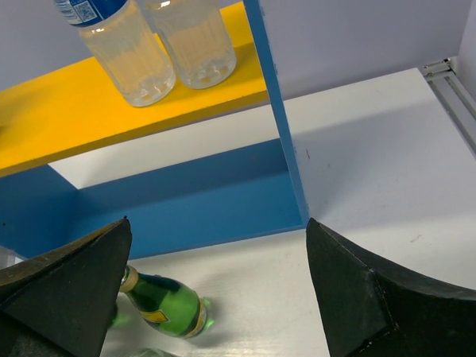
Depth-wise, along the approach, the dark green bottle at pixel <172, 309> lies in front of the fingers by 4.9 cm.
The dark green bottle at pixel <172, 309> lies to the gripper's left.
